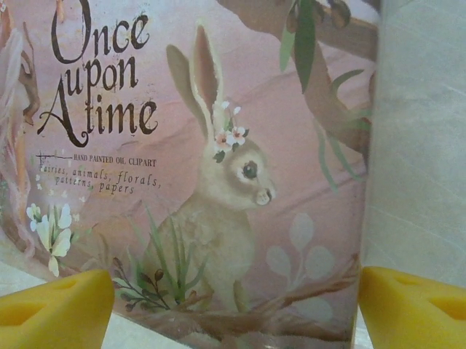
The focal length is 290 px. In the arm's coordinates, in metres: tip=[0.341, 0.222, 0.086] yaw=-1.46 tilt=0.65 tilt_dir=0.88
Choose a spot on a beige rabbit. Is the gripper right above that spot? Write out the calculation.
Beige rabbit: at (218, 203)
Going straight down, the gripper lands at: (234, 283)
Error right in the picture ≈ 0.002 m
Error up in the picture ≈ 0.027 m
Picture right, in the arm's axes = (cos(yaw), sin(yaw)) = (cos(-1.46), sin(-1.46)) = (0.111, -0.994)
Picture up, in the arm's axes = (-sin(yaw), cos(yaw)) = (0.994, 0.111)
Move = error right × picture right + error up × picture up = 0.002 × (0.111, -0.994) + 0.027 × (0.994, 0.111) = (0.027, 0.001) m
New position = tip + move = (0.341, 0.222) + (0.027, 0.001) = (0.368, 0.223) m
Length of the move = √(0.027² + 0.001²) = 0.027 m
Lined up (within 0.02 m)? 0.027 ≥ 0.02, so no
